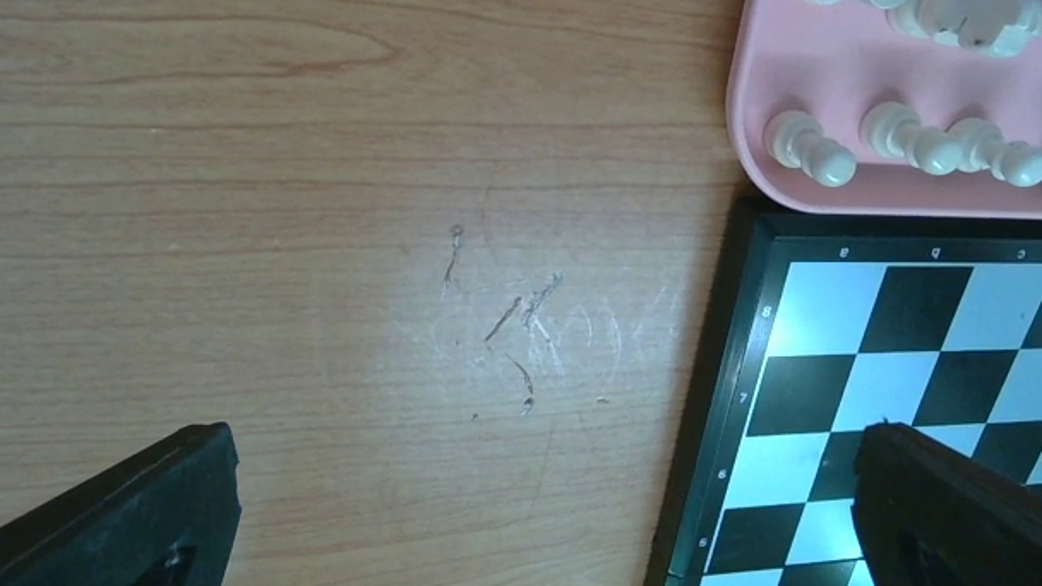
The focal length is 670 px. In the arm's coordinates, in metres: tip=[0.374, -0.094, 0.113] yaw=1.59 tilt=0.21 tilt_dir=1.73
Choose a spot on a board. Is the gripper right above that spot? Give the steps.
Board: at (950, 328)
Where the gripper would land: (472, 210)
Error right in the picture ≈ 0.150 m
Error up in the picture ≈ -0.047 m
Picture right, in the arm's axes = (cos(yaw), sin(yaw)) = (cos(1.59), sin(1.59)) = (-0.019, 1.000)
Picture up, in the arm's axes = (-sin(yaw), cos(yaw)) = (-1.000, -0.019)
Move = error right × picture right + error up × picture up = 0.150 × (-0.019, 1.000) + (-0.047) × (-1.000, -0.019) = (0.044, 0.151) m
New position = tip + move = (0.374, -0.094) + (0.044, 0.151) = (0.418, 0.057) m
Length of the move = √(0.044² + 0.151²) = 0.157 m
Lined up (within 0.02 m)? 0.157 ≥ 0.02, so no
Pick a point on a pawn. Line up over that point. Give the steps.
Pawn: at (797, 143)
Where the gripper would land: (472, 210)
Error right in the picture ≈ 0.086 m
Error up in the picture ≈ 0.018 m
Picture right, in the arm's axes = (cos(yaw), sin(yaw)) = (cos(1.59), sin(1.59)) = (-0.019, 1.000)
Picture up, in the arm's axes = (-sin(yaw), cos(yaw)) = (-1.000, -0.019)
Move = error right × picture right + error up × picture up = 0.086 × (-0.019, 1.000) + 0.018 × (-1.000, -0.019) = (-0.020, 0.086) m
New position = tip + move = (0.374, -0.094) + (-0.020, 0.086) = (0.354, -0.008) m
Length of the move = √((-0.020)² + 0.086²) = 0.088 m
Lined up to begin with (within 0.02 m)? 0.088 ≥ 0.02, so no
